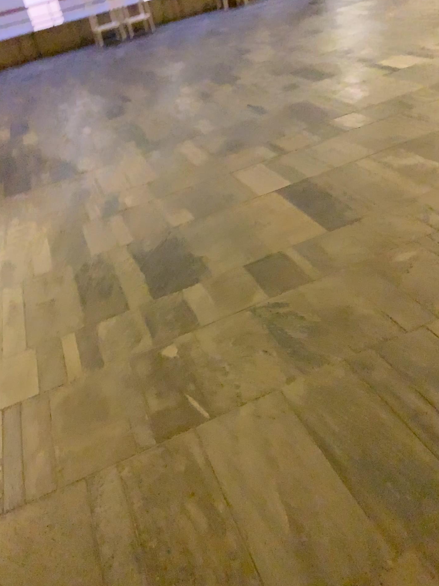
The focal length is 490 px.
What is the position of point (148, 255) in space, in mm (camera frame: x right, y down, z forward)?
(-370, -196, 2529)

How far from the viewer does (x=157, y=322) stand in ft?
6.73

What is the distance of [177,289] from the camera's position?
221cm

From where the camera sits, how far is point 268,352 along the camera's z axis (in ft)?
5.82

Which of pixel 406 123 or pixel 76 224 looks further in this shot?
pixel 406 123

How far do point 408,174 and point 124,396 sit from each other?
6.28 ft

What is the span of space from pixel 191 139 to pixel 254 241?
5.86 feet

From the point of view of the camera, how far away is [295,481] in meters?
1.34

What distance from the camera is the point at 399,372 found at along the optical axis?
61.7 inches

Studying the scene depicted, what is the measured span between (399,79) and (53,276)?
333 cm

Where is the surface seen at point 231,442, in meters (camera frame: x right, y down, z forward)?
(0.03, 0.45, 1.49)

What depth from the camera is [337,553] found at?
118 cm

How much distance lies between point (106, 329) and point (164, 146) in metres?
2.23

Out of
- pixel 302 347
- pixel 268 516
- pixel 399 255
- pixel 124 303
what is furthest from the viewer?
pixel 124 303

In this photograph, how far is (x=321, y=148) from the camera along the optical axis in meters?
3.20

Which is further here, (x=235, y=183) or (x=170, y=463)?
(x=235, y=183)

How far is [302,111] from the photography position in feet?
12.9

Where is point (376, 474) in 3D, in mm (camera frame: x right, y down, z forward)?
(418, 483, 1311)

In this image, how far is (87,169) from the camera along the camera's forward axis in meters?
3.80

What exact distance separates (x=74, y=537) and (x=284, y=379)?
30.8 inches

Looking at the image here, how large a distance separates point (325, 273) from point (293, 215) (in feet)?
1.87

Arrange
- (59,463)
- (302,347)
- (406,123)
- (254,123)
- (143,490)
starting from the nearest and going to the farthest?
(143,490)
(59,463)
(302,347)
(406,123)
(254,123)

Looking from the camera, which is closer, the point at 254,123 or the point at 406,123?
the point at 406,123
